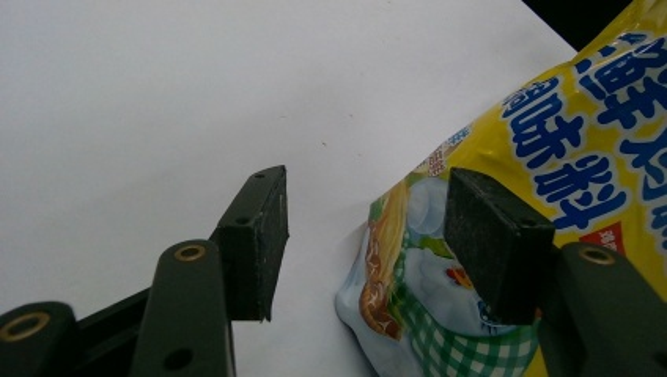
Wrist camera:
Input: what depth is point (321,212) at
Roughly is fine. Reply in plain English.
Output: Maybe 8 inches.
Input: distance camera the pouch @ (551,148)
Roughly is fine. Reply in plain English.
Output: The camera is 4 inches from the pouch @ (551,148).
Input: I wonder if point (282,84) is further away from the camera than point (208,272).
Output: yes
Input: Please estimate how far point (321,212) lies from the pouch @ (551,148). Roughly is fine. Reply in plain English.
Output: Somewhere around 5 inches.
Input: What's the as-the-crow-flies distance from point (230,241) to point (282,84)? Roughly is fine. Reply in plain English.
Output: About 8 inches, straight-line.
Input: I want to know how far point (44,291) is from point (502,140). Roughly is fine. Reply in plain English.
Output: Approximately 7 inches.
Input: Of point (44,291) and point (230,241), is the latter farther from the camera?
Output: no
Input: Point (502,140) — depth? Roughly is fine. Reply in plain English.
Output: Roughly 5 inches.
